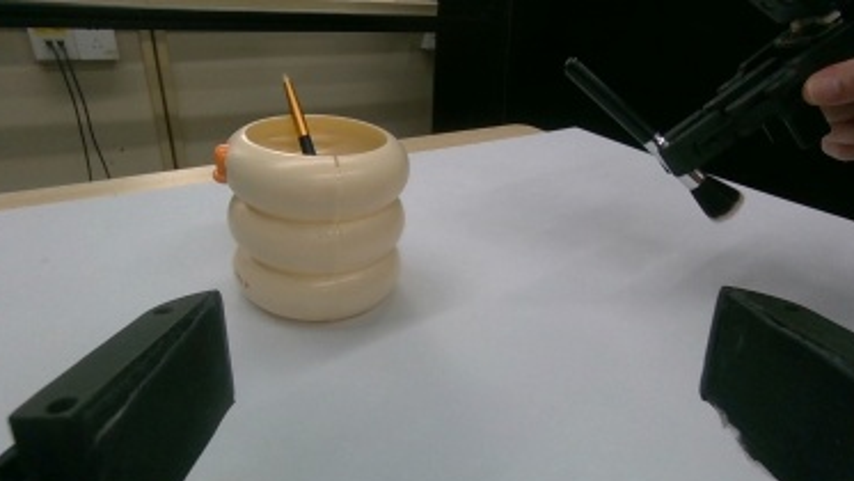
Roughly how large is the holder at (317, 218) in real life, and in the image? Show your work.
Physical size ≈ 12.7 cm
Opposite edges: (312, 115), (312, 319)
Size in pixels = 319 − 115 = 204 px
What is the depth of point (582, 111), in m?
1.306
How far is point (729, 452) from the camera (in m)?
0.236
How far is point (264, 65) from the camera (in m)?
1.506
